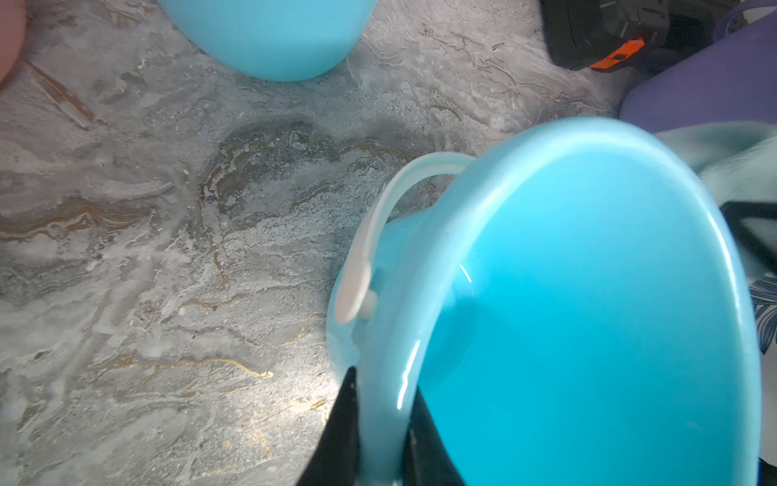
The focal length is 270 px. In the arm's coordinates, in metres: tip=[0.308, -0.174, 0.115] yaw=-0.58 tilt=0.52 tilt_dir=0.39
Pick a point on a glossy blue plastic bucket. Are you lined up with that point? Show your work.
Glossy blue plastic bucket: pixel (276, 39)
Going straight down, the gripper lands at: (334, 291)
Offset right in the picture ≈ -0.037 m
Offset up in the picture ≈ 0.159 m
Picture right, in the arm's axes = (cos(yaw), sin(yaw)) = (cos(-0.58), sin(-0.58)) = (0.836, -0.548)
Picture up, in the arm's axes = (-sin(yaw), cos(yaw)) = (0.548, 0.836)
Move = offset right · picture right + offset up · picture up = -0.037 · (0.836, -0.548) + 0.159 · (0.548, 0.836) = (0.056, 0.153) m
New position = tip + move = (0.308, -0.174) + (0.056, 0.153) = (0.364, -0.021) m
Distance to move = √(0.056² + 0.153²) = 0.163 m
Lined up (within 0.02 m)? 0.163 ≥ 0.02, so no
